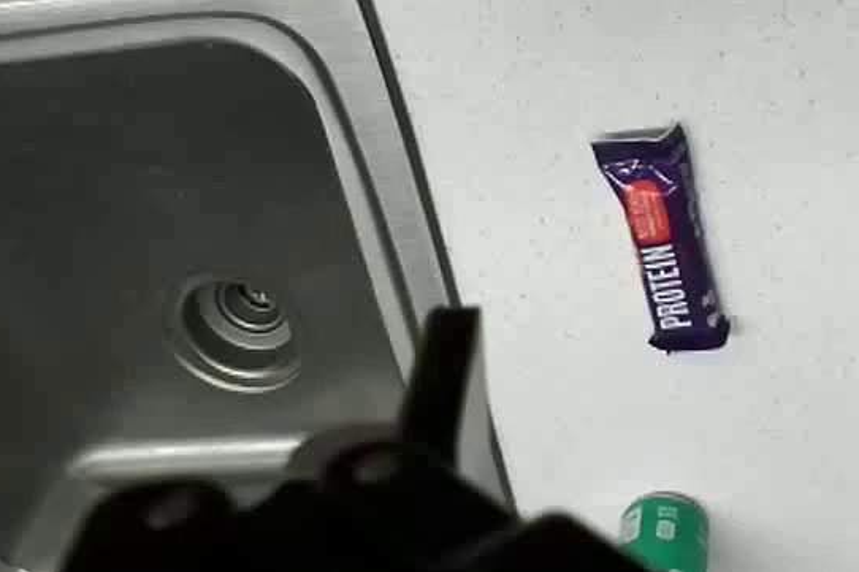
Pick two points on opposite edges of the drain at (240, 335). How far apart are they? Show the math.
Real size ~ 9.1 cm
Edges: (171, 335), (293, 335)
Apparent size = 293 - 171 = 122 px
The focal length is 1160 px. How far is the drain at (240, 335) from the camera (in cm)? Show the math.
Distance = focal length * real size / apparent size = 1160 * 9.1 / 122 = 86.5 cm
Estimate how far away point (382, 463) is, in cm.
11.3
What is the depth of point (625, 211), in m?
0.628
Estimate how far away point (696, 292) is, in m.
0.634
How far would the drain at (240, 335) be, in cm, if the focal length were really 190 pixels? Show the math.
Distance = focal length * real size / apparent size = 190 * 9.1 / 122 = 14.2 cm
